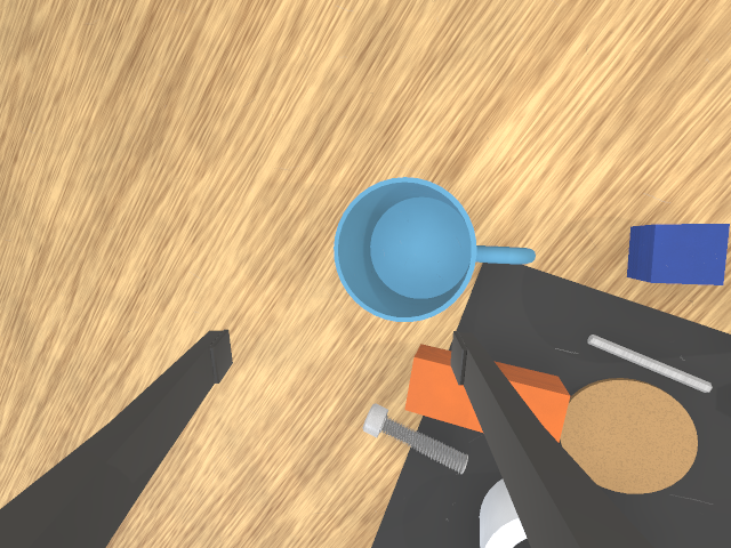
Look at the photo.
Work out how far the mug at (410, 249) is from the camera's viewpoint.
1: 11.6 in
2: 5.6 in
3: 1.3 in
4: 2.7 in
1
Work out how far the coaster at (629, 435) is from the camera's viewpoint.
1: 3.9 in
2: 6.3 in
3: 10.2 in
3
Work out how far the block at (452, 400) is from the camera's viewpoint.
1: 10.3 in
2: 37.2 in
3: 19.6 in
4: 70.7 in
1
Work out how far the bolt at (422, 441) is from the camera's viewpoint.
1: 7.7 in
2: 5.1 in
3: 17.3 in
4: 11.5 in
4
Work out how far the point at (283, 282) is from the camera's viewpoint.
1: 7.7 in
2: 22.7 in
3: 13.2 in
3
Work out how far the point at (25, 135) is from the camera's viewpoint.
1: 67.6 in
2: 16.5 in
3: 33.4 in
2
Am I right that the point at (256, 340) is closer to the camera than the point at (492, 99), or not?
1: No
2: Yes
1
How far does the block at (452, 400) sit from the bolt at (422, 441)?
1: 6.5 in
2: 1.3 in
3: 3.8 in
4: 2.3 in
4
